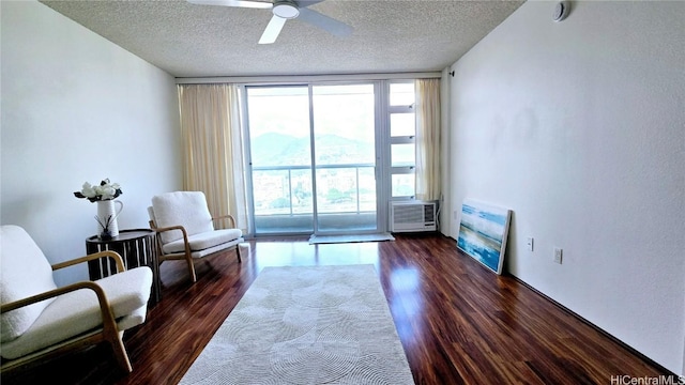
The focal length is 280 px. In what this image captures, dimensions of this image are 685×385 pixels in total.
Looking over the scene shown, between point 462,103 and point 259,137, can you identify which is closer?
point 462,103

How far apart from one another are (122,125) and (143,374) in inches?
105

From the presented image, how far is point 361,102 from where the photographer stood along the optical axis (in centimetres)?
439

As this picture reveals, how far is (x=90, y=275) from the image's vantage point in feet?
7.04

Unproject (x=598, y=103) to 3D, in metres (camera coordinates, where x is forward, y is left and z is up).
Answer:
(1.79, -1.61, 0.56)

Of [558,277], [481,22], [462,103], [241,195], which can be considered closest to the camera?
[558,277]

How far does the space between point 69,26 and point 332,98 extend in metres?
2.94

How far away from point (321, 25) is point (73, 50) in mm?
2223

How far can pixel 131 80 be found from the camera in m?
3.24

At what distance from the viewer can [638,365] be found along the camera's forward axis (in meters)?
1.51

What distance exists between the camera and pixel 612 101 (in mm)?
1693

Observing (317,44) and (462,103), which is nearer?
(317,44)

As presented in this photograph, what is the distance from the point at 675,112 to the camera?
1387 mm

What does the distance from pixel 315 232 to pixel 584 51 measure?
373cm

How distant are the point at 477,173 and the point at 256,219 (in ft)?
11.1

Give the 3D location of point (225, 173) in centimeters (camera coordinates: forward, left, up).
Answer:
(428, 176, 28)

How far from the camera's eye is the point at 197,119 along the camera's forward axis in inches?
165

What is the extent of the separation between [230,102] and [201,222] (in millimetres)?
1881

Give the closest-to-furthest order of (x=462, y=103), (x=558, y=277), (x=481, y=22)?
1. (x=558, y=277)
2. (x=481, y=22)
3. (x=462, y=103)

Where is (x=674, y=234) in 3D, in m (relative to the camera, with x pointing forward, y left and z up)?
(1.40, -1.64, -0.21)

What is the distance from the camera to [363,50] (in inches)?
132

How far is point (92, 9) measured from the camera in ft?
7.61

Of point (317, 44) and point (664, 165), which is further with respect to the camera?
point (317, 44)
